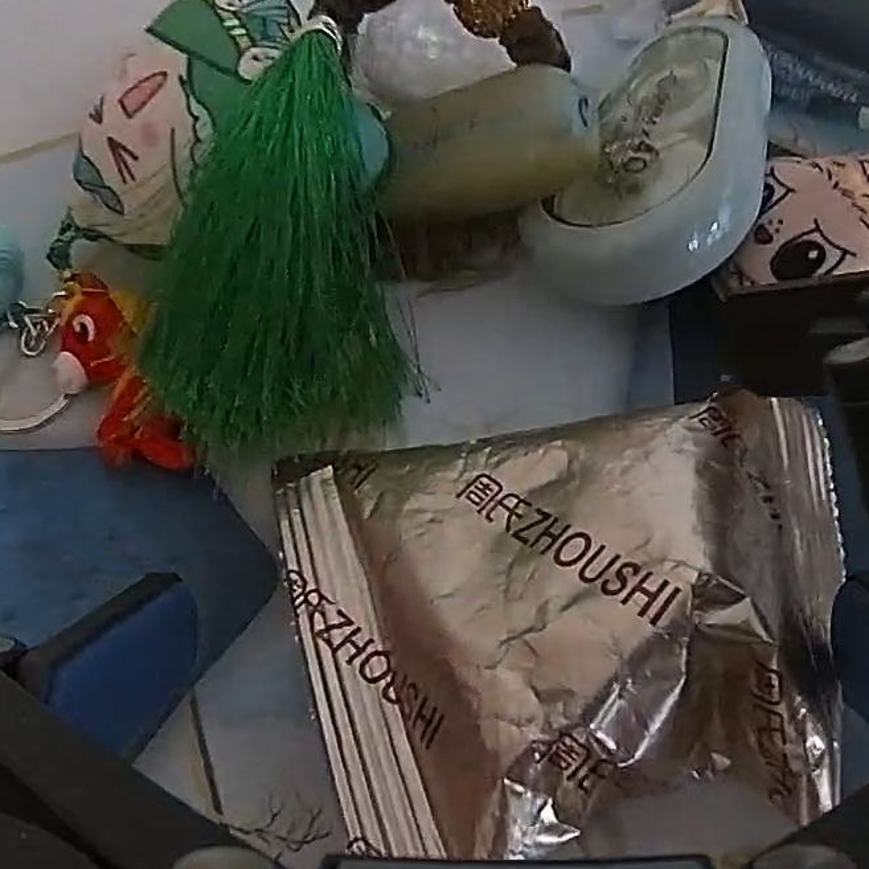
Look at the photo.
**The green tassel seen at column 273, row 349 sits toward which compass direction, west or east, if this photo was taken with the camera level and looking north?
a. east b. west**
b

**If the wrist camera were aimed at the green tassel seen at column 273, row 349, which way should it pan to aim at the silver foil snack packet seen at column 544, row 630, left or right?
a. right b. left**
a

